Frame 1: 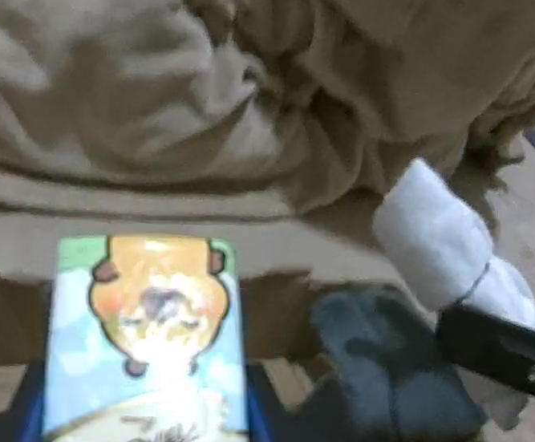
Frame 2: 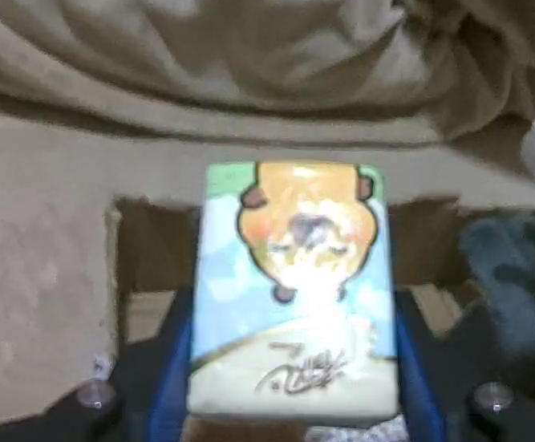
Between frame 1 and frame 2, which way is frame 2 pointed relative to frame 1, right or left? left
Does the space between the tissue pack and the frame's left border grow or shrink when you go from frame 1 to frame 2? grow
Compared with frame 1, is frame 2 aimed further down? yes
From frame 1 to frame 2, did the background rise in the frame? yes
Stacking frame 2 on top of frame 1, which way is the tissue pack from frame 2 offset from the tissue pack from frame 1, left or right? right
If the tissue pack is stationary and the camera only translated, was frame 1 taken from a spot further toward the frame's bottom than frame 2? no
